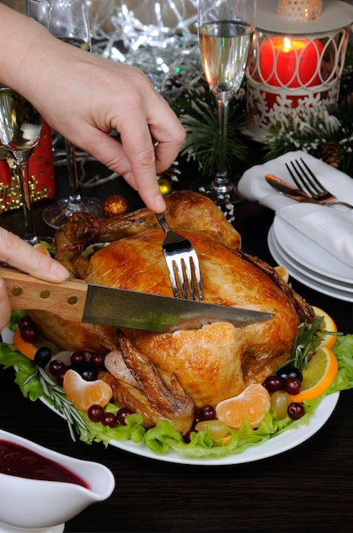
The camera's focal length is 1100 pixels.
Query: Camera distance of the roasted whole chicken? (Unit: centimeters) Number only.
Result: 85.1
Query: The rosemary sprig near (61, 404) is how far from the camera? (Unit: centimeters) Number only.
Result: 86.0
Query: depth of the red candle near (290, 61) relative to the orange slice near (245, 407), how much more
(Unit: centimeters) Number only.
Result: 44.1
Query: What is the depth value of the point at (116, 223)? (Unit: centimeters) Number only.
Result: 101.0
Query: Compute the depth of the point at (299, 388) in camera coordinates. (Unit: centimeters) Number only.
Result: 87.5
